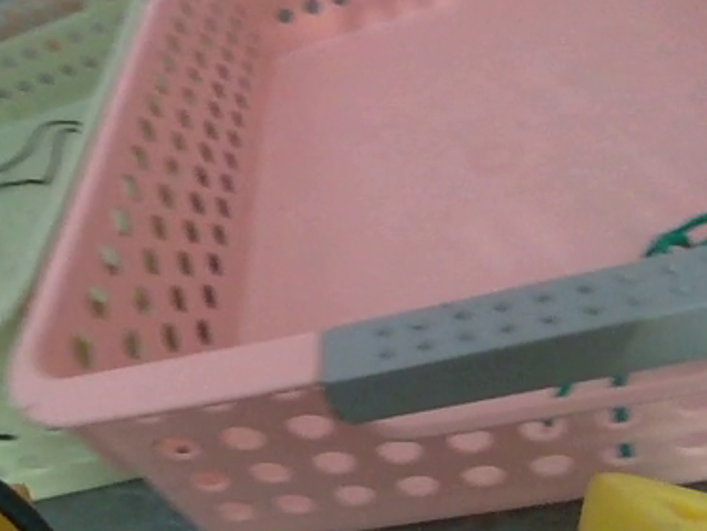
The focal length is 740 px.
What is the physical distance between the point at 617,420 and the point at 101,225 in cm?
12.6

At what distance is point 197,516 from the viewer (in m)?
0.18

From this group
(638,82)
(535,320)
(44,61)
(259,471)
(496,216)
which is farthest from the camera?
(44,61)

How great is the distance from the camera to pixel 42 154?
38.5 centimetres

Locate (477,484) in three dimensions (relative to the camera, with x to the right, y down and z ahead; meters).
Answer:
(0.027, 0.048, 0.167)

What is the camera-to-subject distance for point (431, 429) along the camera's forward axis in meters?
0.15

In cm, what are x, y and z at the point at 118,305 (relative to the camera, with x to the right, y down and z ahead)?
(-5.8, 1.0, 17.8)

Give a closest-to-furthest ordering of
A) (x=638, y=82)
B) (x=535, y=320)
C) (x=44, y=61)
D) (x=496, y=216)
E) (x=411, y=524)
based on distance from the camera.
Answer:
(x=535, y=320)
(x=411, y=524)
(x=496, y=216)
(x=638, y=82)
(x=44, y=61)

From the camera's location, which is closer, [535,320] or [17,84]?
[535,320]

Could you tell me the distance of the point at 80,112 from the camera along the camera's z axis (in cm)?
40.6

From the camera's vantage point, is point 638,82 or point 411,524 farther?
point 638,82

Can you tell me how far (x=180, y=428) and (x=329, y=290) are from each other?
109mm

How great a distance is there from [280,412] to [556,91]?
0.20 m

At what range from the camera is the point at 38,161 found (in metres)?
0.38

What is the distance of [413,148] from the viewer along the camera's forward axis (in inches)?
11.39

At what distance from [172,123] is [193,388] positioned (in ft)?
0.46

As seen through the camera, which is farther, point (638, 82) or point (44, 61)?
point (44, 61)

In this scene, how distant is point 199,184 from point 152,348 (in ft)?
0.26

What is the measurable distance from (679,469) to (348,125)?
0.20m

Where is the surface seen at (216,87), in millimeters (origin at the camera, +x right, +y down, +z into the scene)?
(-56, -73, 298)

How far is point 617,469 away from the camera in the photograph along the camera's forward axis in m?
0.17

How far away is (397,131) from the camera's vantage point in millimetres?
300

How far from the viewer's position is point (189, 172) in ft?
0.81
